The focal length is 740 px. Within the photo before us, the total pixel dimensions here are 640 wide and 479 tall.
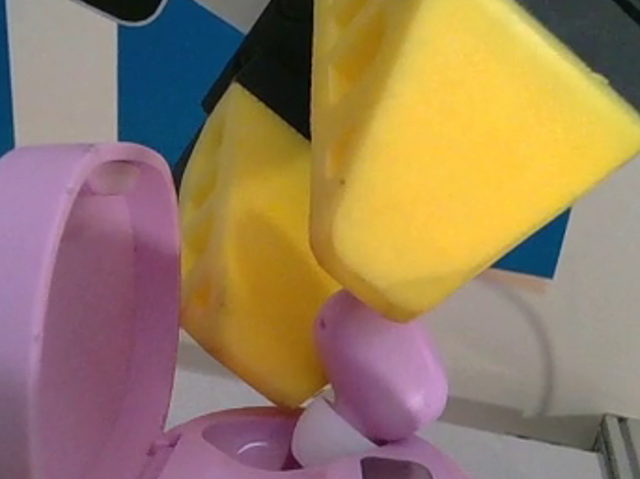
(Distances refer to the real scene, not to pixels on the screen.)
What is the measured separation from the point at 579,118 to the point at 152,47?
2.057ft

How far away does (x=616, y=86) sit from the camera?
87 mm

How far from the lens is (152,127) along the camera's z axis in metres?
0.688

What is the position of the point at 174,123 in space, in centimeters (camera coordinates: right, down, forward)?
(-13.5, -10.6, 68.3)

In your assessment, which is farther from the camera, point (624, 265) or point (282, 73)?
point (624, 265)

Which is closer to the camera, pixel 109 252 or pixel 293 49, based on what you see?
pixel 109 252

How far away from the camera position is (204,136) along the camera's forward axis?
0.135 metres

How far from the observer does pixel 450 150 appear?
8.0cm

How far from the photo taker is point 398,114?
0.079 m

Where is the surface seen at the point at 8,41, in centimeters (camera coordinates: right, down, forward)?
(-29.2, -18.5, 68.8)

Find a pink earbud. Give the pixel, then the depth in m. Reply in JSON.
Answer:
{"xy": [383, 375], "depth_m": 0.085}

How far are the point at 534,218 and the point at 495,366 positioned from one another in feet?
2.105

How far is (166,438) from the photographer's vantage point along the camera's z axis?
0.282 ft

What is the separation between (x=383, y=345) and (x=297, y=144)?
5.7cm

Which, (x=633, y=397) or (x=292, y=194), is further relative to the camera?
(x=633, y=397)

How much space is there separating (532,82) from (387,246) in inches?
0.94

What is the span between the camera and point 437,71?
0.261 feet

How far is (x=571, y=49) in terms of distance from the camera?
0.280ft
